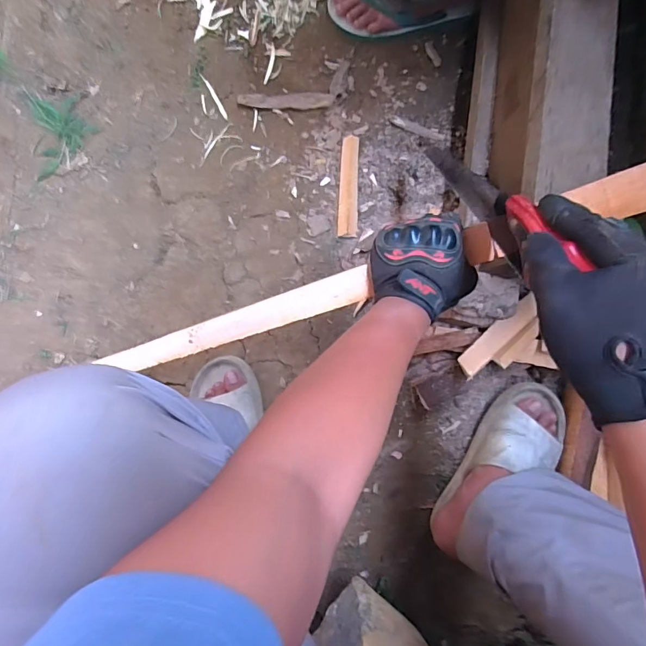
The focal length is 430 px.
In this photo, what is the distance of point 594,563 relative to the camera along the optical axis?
468 millimetres

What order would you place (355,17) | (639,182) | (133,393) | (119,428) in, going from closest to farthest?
(119,428) < (133,393) < (639,182) < (355,17)

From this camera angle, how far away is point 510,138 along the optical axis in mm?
626

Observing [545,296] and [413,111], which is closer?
[545,296]

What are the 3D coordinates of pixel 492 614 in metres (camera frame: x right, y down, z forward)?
(0.268, 0.461, 0.684)

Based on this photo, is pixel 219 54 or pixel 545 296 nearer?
pixel 545 296

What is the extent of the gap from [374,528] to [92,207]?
74.2 centimetres

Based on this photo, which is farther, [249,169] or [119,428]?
[249,169]

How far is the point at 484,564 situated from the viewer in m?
0.557

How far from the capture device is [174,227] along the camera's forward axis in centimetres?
77.7

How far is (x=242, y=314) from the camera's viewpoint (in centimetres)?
53.1

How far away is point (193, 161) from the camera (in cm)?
78.9

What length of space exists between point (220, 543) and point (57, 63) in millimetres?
949

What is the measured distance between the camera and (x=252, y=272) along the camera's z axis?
2.488 ft

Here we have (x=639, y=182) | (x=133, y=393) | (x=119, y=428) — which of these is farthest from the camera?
(x=639, y=182)

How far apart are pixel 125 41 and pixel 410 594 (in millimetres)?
1093

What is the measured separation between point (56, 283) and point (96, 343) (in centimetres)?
13.0

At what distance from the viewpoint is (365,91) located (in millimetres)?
778

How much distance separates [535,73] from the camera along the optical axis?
57.0cm

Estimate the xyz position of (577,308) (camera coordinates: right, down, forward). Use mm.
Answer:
(163, -10, 277)

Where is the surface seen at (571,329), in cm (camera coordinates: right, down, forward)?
(16.1, 0.4, 28.1)

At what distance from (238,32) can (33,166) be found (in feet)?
1.472

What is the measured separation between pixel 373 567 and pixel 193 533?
1.875ft
